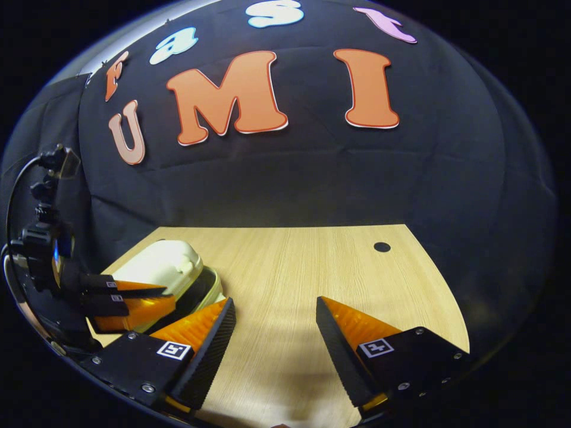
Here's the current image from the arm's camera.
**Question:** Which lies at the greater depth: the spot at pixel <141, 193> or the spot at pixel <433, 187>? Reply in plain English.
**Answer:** The spot at pixel <141, 193> is the farther one.

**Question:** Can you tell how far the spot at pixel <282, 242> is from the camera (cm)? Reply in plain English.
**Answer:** Its depth is about 58.1 cm.

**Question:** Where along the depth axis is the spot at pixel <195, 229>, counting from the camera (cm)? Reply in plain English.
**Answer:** 71.2 cm, roughly.

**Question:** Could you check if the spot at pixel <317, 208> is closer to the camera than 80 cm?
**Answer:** yes

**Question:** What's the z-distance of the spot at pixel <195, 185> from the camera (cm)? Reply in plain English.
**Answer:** It's roughly 59.9 cm from the lens.

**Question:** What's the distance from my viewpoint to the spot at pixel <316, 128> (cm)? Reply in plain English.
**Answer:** Around 43.8 cm.

